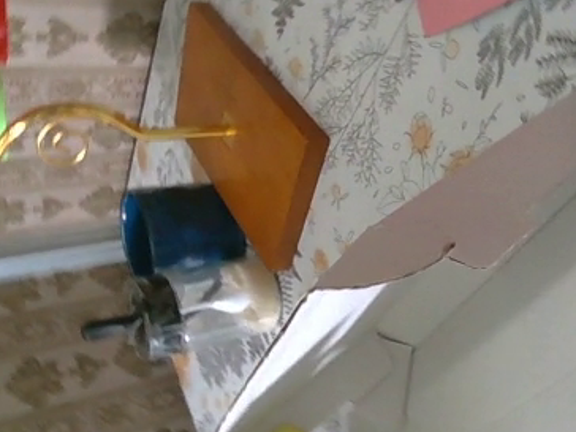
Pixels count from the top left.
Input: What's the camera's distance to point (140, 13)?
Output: 64.8 cm
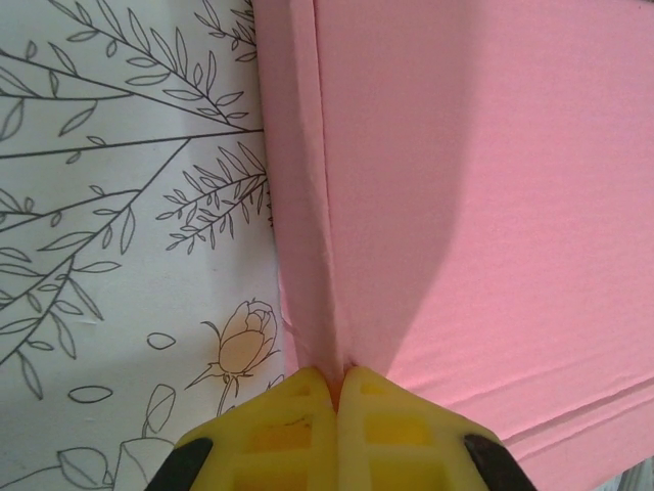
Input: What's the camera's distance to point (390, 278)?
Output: 12.3 cm
